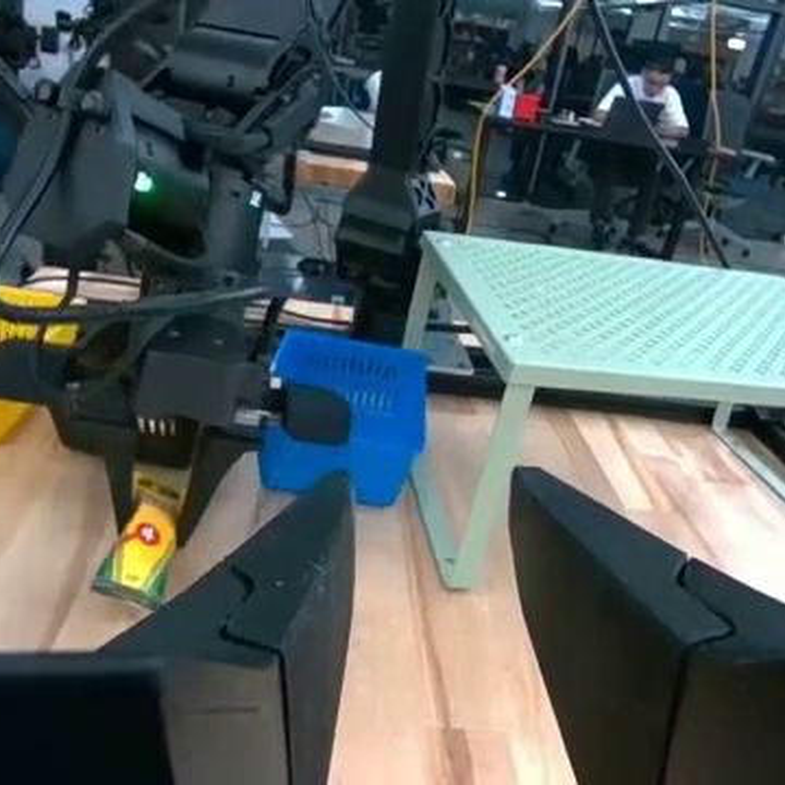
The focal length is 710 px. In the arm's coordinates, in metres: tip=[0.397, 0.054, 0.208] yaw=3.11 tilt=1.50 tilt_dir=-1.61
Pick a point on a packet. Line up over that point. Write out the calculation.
Packet: pixel (138, 550)
Going straight down, the gripper lands: below the picture
Offset right in the picture ~ -0.117 m
Offset up in the picture ~ 0.203 m
Picture right, in the arm's axes = (cos(yaw), sin(yaw)) = (cos(3.11), sin(3.11)) = (-1.000, 0.032)
Picture up, in the arm's axes = (-sin(yaw), cos(yaw)) = (-0.032, -1.000)
Move = offset right * picture right + offset up * picture up = -0.117 * (-1.000, 0.032) + 0.203 * (-0.032, -1.000) = (0.111, -0.207) m
Goal = tip + move = (0.397, 0.054) + (0.111, -0.207) = (0.508, -0.153) m
Length of the move = sqrt(0.111**2 + (-0.207)**2) = 0.235 m
Lined up to begin with (within 0.02 m)? 0.235 >= 0.02, so no
